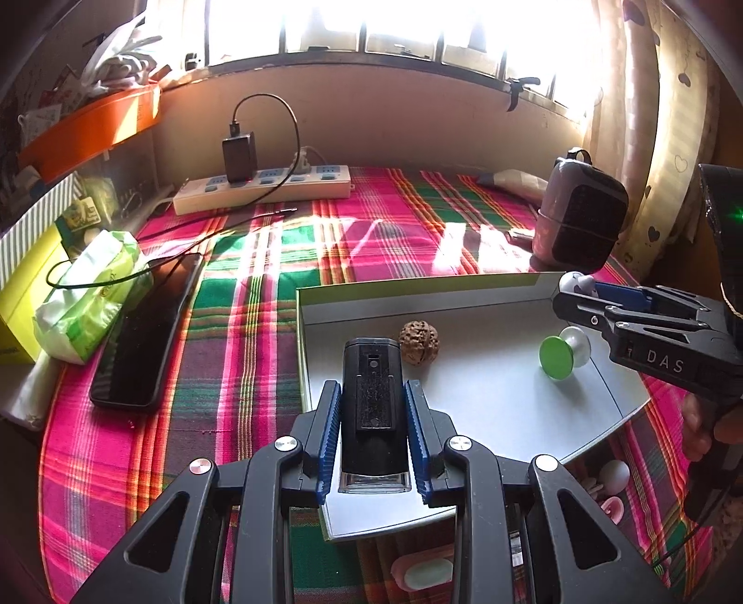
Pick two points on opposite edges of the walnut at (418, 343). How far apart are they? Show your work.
Real span ~ 2.8 cm
Edges: (414, 320), (423, 364)
Span in the image = sqrt((423 - 414)**2 + (364 - 320)**2) = 45 px
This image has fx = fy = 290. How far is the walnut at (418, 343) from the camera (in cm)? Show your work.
Depth = focal length * real span / span in the image = 290 * 2.8 / 45 = 18.0 cm
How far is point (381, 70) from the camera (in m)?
0.356
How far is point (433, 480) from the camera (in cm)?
6.6
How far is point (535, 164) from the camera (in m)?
0.504
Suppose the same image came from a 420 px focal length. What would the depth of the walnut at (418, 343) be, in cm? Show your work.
Depth = focal length * real span / span in the image = 420 * 2.8 / 45 = 26.1 cm
